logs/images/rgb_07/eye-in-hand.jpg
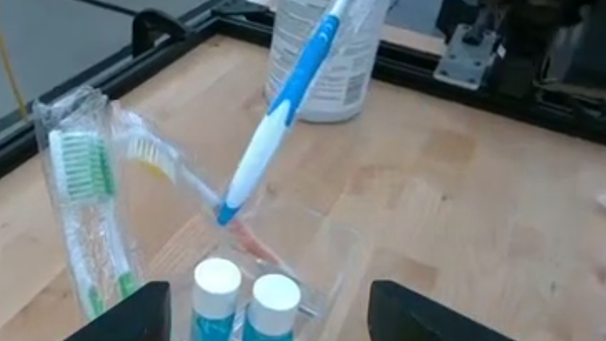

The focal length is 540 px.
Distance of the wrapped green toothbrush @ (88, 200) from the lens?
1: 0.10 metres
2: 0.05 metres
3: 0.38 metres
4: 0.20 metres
4

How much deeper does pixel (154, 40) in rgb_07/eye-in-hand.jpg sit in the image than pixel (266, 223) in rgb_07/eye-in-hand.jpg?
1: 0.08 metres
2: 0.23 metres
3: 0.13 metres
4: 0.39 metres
2

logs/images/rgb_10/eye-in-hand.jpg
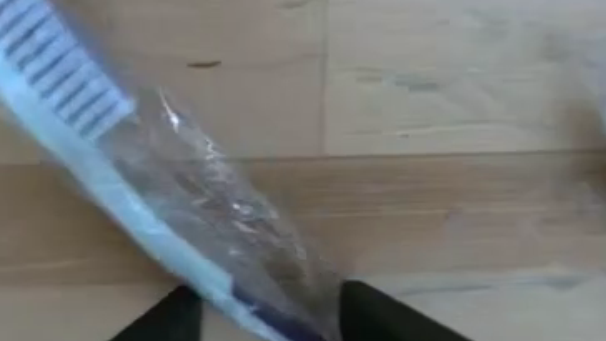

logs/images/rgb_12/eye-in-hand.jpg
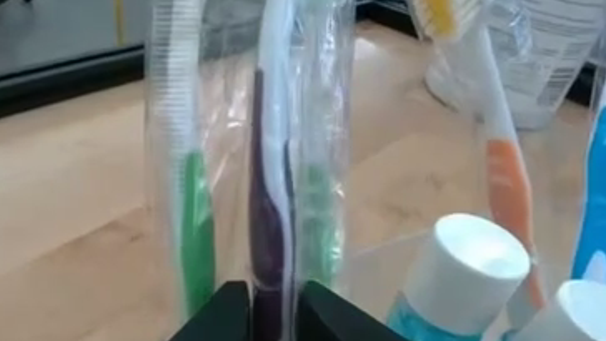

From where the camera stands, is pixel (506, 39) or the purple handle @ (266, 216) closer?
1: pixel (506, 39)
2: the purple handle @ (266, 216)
2

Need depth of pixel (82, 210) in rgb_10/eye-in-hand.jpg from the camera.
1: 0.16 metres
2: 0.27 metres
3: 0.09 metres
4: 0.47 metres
3

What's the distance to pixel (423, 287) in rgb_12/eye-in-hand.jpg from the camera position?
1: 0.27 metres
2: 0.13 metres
2

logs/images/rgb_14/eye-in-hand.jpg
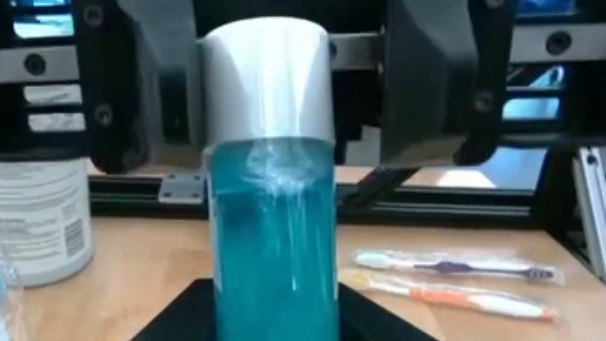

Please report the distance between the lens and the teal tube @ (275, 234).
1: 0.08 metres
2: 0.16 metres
1

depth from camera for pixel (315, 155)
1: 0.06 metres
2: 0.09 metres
2

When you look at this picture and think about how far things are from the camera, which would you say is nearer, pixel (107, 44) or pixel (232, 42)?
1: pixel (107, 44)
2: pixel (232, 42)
2

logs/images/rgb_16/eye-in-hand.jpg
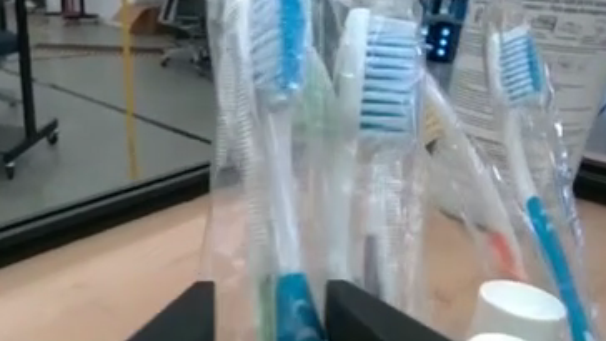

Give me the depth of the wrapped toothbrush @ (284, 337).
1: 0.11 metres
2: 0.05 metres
1

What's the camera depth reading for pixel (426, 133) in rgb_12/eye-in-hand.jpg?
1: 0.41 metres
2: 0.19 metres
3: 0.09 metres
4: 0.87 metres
1

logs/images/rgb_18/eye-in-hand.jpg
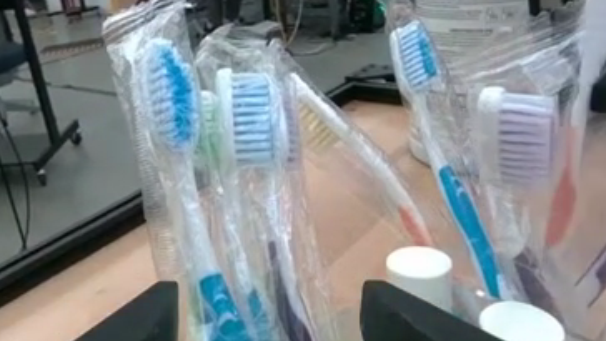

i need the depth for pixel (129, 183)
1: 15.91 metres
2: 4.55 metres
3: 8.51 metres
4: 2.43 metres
4

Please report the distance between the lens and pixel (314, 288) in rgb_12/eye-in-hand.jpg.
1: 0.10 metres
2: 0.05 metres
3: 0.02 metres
1

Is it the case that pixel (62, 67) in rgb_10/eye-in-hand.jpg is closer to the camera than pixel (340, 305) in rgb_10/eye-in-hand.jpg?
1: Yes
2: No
1

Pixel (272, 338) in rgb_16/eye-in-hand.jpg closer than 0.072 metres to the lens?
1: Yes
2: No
2

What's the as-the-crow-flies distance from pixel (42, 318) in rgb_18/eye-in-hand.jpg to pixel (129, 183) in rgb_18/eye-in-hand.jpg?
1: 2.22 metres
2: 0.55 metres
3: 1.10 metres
1

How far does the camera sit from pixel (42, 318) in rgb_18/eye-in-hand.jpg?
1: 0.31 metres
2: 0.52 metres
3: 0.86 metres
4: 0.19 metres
1

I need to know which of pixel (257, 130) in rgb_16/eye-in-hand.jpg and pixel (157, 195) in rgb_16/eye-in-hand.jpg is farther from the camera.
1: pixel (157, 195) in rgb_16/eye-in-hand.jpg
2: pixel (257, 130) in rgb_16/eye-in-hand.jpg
1

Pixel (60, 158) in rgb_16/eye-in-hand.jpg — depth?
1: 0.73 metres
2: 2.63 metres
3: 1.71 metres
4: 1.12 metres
2

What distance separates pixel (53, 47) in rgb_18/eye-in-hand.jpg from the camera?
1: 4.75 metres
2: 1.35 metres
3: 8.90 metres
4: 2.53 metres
1

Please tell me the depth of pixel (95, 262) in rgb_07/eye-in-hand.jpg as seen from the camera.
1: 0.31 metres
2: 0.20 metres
2

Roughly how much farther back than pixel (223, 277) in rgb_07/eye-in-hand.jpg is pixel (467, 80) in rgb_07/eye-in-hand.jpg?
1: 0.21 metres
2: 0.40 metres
2

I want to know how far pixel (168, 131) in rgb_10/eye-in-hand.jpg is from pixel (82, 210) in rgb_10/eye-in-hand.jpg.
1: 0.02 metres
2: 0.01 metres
1

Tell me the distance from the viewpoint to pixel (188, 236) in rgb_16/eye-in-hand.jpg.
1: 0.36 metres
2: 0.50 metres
1

